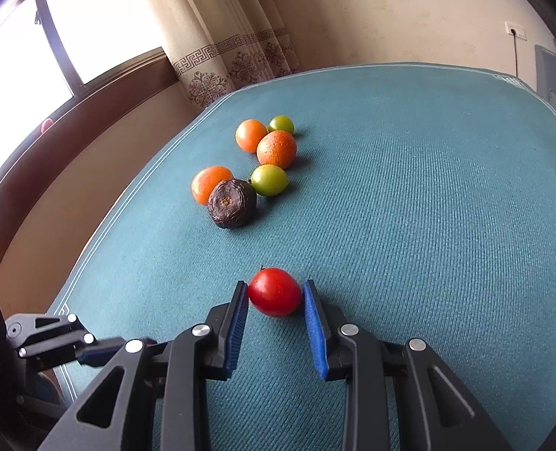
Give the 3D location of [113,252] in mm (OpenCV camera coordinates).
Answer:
(-216, 34, 239)

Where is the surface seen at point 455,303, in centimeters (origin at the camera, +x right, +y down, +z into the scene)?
(9.7, 4.2, 9.0)

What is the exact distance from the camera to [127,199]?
32.3cm

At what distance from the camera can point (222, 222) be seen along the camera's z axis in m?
0.178

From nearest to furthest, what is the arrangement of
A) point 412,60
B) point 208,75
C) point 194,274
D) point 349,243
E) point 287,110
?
point 349,243 → point 194,274 → point 287,110 → point 208,75 → point 412,60

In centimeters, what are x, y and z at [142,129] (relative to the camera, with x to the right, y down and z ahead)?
(-39.6, -28.3, 53.4)

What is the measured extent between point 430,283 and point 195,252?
177 mm

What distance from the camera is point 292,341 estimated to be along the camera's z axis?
11.3cm

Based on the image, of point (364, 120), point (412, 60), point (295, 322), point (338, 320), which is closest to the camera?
point (338, 320)

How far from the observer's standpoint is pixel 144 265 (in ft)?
0.650

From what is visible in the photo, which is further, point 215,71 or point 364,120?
point 215,71

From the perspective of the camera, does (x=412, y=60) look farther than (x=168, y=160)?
Yes

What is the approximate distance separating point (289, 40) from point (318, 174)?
138.8cm

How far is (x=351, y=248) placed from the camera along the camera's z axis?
0.138 m

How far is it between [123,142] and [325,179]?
586mm

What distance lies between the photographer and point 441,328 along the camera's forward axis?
8.6 cm

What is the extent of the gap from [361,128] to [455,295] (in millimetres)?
191

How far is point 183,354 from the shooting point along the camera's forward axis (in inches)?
2.52

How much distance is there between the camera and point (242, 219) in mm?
180

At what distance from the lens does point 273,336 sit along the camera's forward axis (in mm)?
119

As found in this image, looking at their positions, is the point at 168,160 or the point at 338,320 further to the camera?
the point at 168,160

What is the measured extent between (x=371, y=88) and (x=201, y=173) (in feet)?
0.931

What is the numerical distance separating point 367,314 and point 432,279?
4.3cm
